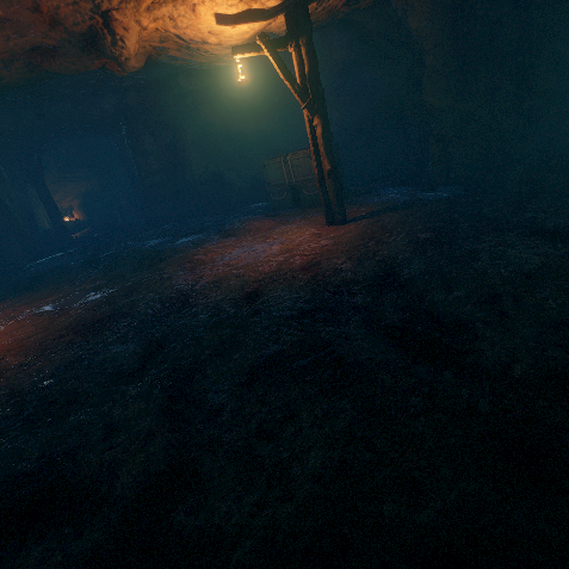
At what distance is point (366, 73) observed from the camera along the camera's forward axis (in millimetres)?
13437

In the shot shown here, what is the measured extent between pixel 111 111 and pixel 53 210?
22.9ft

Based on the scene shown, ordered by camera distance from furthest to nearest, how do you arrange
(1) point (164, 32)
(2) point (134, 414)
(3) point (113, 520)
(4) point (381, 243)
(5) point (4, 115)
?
(5) point (4, 115) → (1) point (164, 32) → (4) point (381, 243) → (2) point (134, 414) → (3) point (113, 520)

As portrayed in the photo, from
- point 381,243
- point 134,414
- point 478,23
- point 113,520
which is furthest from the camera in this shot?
point 478,23

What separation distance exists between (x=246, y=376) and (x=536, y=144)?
37.5 ft

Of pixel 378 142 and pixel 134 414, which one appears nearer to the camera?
pixel 134 414

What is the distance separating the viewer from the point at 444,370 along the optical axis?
3557mm

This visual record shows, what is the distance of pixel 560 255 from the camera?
4.95 metres

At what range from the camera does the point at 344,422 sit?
322 centimetres

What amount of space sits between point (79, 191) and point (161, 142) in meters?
10.9

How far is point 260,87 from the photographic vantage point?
49.5 feet

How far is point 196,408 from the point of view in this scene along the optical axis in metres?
3.98

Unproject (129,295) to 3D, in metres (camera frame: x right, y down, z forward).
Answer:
(-3.14, 0.24, 8.02)

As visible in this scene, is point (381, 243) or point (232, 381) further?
point (381, 243)

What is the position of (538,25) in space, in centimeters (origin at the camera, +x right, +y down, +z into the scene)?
(699, -707, 1027)

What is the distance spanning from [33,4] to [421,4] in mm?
8347

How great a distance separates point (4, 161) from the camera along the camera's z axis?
16.8 meters

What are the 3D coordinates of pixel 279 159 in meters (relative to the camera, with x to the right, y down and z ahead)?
(-0.11, -4.05, 12.62)

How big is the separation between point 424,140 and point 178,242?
28.9ft

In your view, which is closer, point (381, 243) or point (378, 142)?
point (381, 243)

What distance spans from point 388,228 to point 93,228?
60.6ft

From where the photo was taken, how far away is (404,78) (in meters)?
12.3

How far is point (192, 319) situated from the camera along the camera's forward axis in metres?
6.26
